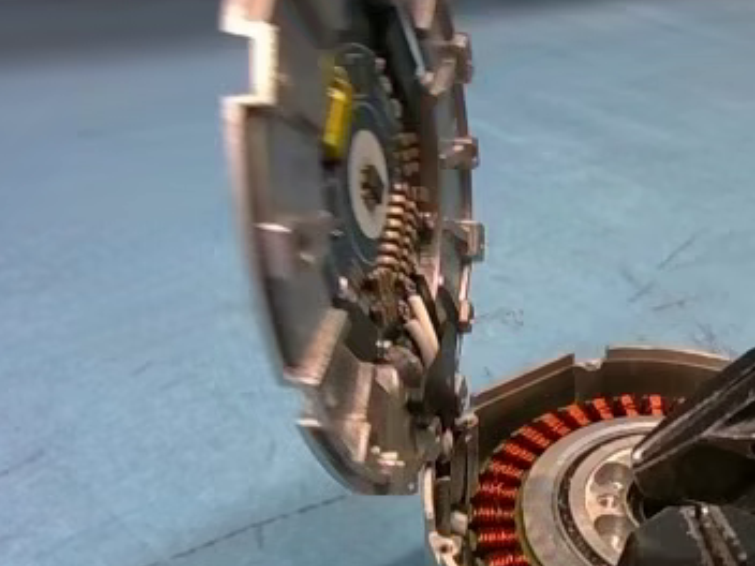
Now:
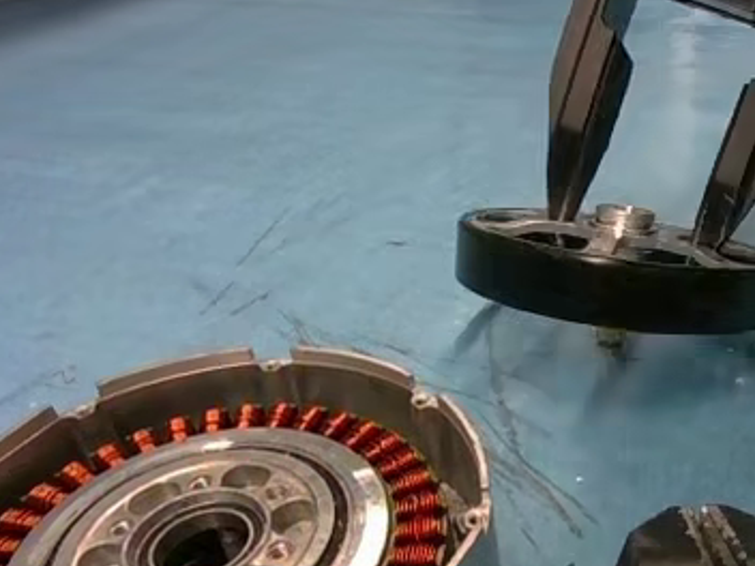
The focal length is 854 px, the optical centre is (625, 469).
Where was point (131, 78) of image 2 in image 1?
[578, 73]
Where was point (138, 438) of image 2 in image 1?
[624, 402]
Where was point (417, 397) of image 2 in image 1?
out of view
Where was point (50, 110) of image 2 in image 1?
[513, 84]
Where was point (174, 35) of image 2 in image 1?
[615, 43]
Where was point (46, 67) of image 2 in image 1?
[510, 46]
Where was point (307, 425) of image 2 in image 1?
out of view
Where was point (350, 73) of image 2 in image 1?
out of view
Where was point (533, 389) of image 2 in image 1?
out of view
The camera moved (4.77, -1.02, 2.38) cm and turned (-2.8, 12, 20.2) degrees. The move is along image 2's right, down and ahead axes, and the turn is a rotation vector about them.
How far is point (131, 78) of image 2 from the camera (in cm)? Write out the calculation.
Match in image 1: (578, 73)
Lens distortion: too large to triangulate
Depth by eye ≈ 44.0 cm
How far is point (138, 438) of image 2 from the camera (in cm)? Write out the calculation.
Match in image 1: (624, 402)
Lens distortion: small
Corrected for the turn = (624, 402) rotated by (2.8, -12, -20.2) degrees = (414, 395)
Shift in x = 414 - 138 = 276 px
Pixels from centre = 414 - 625 = -211 px
Depth = (focal length × move right - pixels from centre × move ahead) / shift = (854 × 4.77 - (-211) × 2.38) / 276 = (4073.58 - (-502.18)) / 276 = 4575.76 / 276 = 16.6 cm
